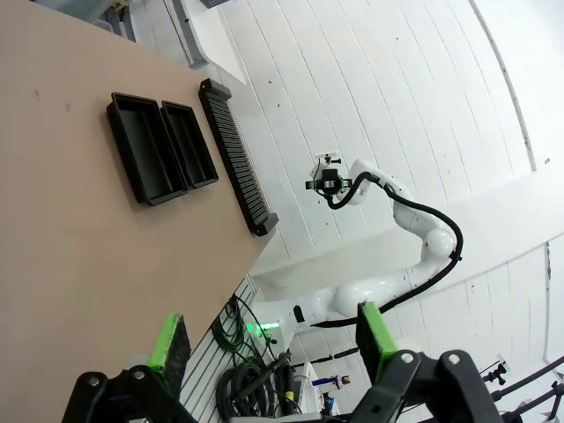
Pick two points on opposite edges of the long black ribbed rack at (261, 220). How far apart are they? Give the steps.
Physical span ≈ 47.0 cm
Opposite edges: (208, 78), (266, 233)
Span in pixels = sqrt((266 - 208)^2 + (233 - 78)^2) = 165 px
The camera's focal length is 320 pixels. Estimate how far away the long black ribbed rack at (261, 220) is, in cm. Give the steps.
Depth = focal length * physical span / span in pixels = 320 * 47.0 / 165 = 91.2 cm
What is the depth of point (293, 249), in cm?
218.1
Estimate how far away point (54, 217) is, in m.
0.29
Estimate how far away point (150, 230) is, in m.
0.47
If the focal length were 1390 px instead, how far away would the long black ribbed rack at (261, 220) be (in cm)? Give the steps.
Depth = focal length * physical span / span in pixels = 1390 * 47.0 / 165 = 395.9 cm
